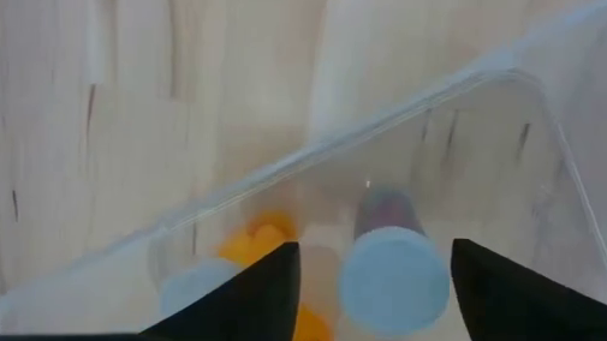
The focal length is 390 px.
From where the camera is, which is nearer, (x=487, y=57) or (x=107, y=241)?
(x=487, y=57)

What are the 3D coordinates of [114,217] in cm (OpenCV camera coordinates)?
(-7.7, 2.0, 16.6)

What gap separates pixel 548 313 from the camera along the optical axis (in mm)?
59

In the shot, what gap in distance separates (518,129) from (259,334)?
0.118 metres

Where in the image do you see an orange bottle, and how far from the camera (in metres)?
(265,239), 0.147 metres

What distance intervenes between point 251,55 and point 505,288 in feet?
0.376

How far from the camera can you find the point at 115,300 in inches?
6.85

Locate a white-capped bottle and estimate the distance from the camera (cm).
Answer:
(393, 279), 8.2 cm

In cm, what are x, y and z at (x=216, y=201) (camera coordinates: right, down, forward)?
(-3.4, 1.2, 15.9)

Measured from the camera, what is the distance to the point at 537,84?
0.133 meters

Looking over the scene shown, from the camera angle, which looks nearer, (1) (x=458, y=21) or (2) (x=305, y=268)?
(1) (x=458, y=21)

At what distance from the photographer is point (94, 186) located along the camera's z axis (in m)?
0.165

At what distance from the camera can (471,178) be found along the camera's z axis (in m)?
0.142

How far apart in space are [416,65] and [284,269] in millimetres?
91

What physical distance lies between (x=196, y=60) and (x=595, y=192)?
6.19 inches

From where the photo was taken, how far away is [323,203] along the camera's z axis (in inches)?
6.00

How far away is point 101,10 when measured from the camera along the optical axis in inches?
5.95

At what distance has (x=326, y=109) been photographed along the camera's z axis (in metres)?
0.146

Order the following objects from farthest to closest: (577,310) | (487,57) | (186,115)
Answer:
(186,115) → (487,57) → (577,310)
